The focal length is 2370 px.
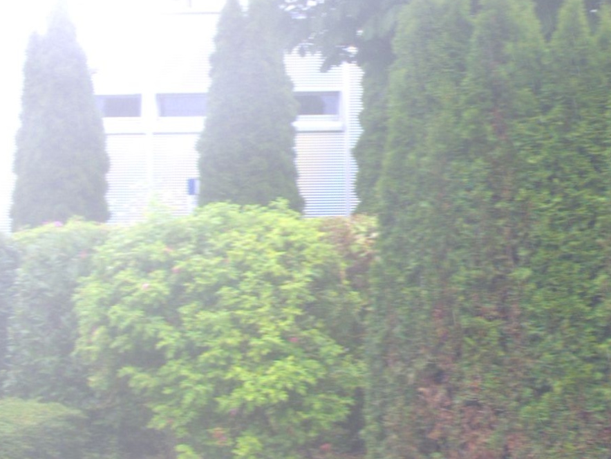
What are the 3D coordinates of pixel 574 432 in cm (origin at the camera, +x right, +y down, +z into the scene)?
(144, 108, 1265)

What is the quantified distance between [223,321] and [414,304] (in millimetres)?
1115

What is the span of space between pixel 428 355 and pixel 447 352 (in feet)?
0.47

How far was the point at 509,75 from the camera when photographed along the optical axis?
504 inches

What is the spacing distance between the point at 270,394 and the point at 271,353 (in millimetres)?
247

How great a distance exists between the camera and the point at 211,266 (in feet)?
44.3

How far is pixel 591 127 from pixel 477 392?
61.4 inches

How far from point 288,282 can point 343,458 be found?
7.23 ft

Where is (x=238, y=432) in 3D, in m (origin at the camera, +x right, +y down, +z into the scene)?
(-0.37, 1.13, 13.30)

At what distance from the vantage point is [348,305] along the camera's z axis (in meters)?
13.8

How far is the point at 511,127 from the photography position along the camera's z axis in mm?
12775

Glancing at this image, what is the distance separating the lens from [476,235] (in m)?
12.8

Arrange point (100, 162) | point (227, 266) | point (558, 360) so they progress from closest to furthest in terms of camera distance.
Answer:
1. point (558, 360)
2. point (227, 266)
3. point (100, 162)

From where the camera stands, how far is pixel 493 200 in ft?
41.8

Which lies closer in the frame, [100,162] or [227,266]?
[227,266]

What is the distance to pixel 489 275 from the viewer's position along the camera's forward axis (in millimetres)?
12741

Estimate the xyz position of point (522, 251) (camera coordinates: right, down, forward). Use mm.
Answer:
(1169, 119, 12748)

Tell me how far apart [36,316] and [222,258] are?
250 centimetres

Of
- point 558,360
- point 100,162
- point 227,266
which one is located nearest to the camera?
point 558,360

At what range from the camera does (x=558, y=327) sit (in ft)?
41.6

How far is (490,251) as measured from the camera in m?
12.8

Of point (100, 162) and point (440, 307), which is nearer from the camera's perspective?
point (440, 307)
